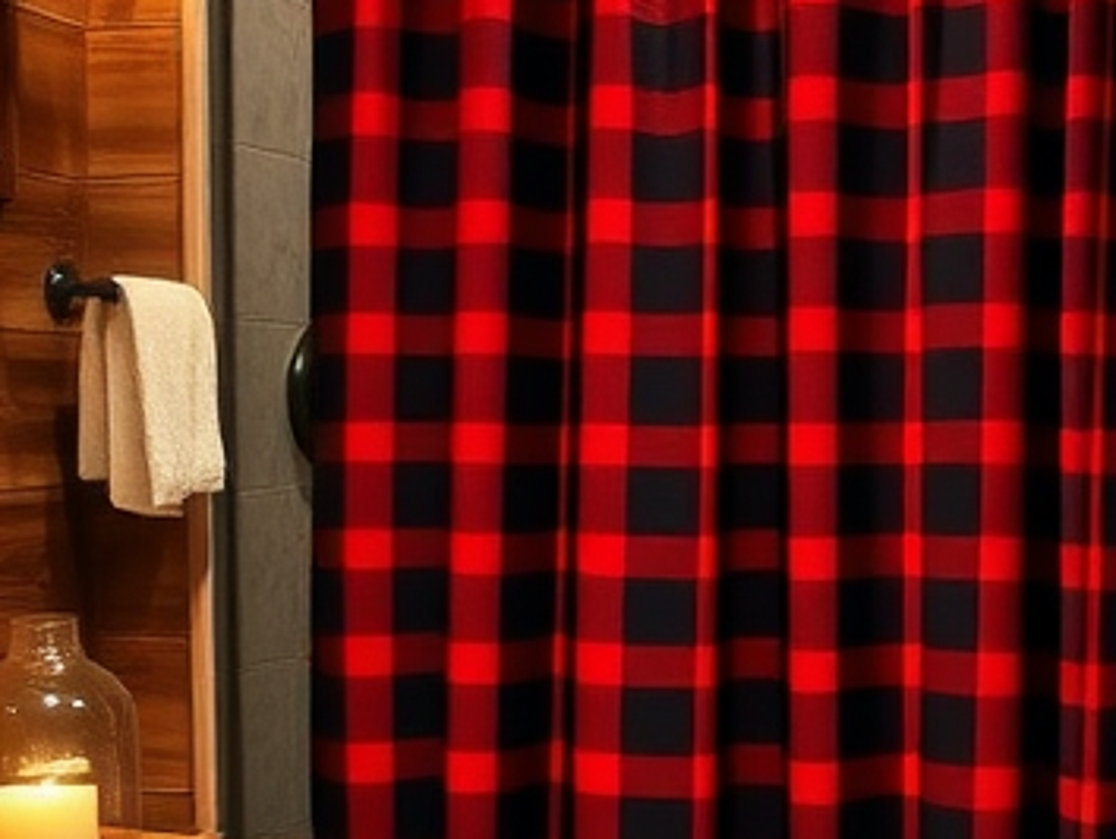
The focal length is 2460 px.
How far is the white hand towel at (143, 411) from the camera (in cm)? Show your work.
Opposite edges: (155, 278), (155, 518)
Real size ≈ 25.3 cm
Apparent size = 518 - 278 = 240 px
Distance from the camera = focal length × real size / apparent size = 2460 × 25.3 / 240 = 259.3 cm
